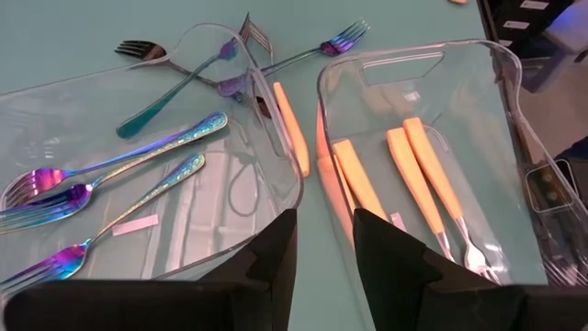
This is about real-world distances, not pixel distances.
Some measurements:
How far does the spot at column 344, row 142 sit from the spot at column 72, row 103? -> ~288 mm
How far does the spot at column 100, row 217 sit from the spot at column 391, row 201? -> ~269 mm
How far does the spot at column 341, row 122 sit from the spot at column 401, row 166? -> ~76 mm
Depth estimate for the spot at column 341, row 122, please. -> ~316 mm
What's the distance to the spot at column 344, row 142 from the camera position? -> ~294 mm
the depth at the spot at column 401, row 166? -> ~292 mm
